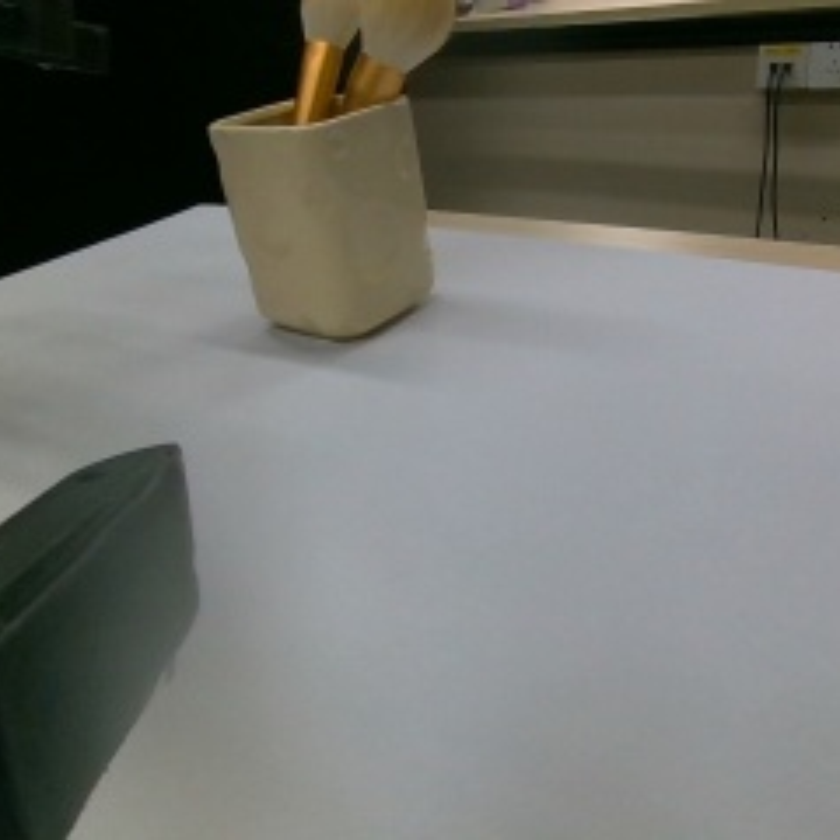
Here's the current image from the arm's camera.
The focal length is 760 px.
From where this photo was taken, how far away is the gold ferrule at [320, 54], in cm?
36.2 centimetres, roughly.
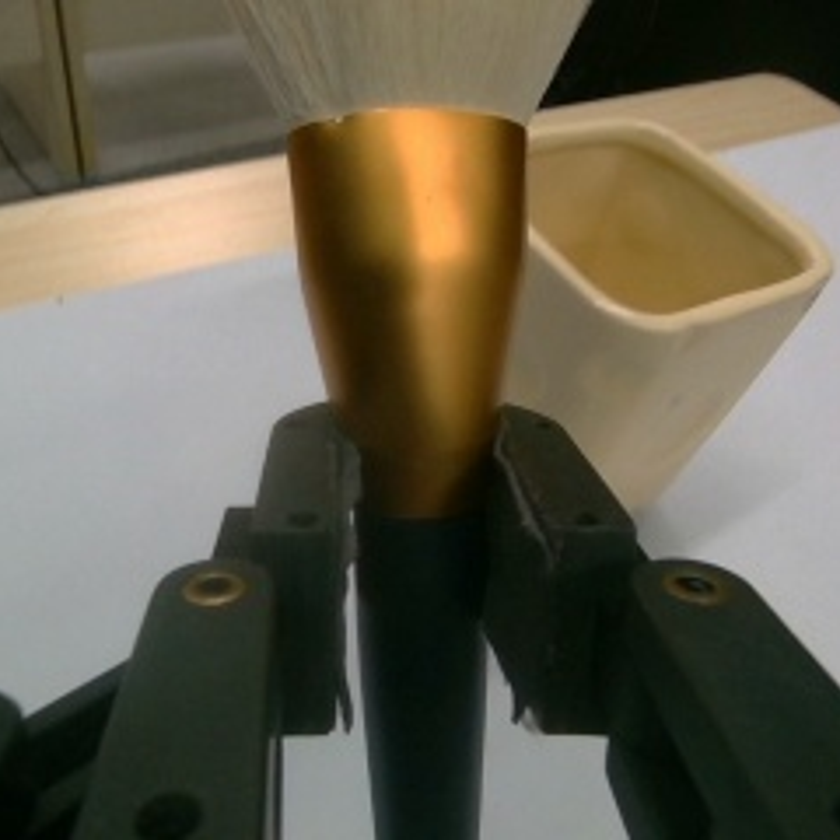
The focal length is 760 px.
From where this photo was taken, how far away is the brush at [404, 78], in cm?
7.0 centimetres, roughly.
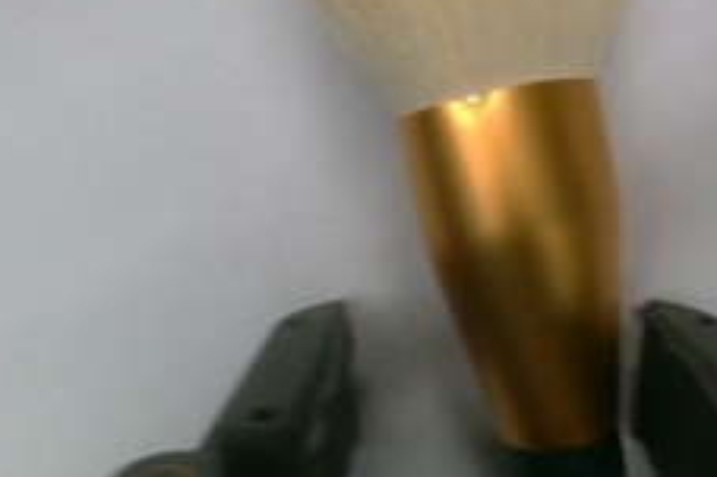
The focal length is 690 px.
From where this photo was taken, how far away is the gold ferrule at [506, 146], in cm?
6.8 centimetres, roughly.
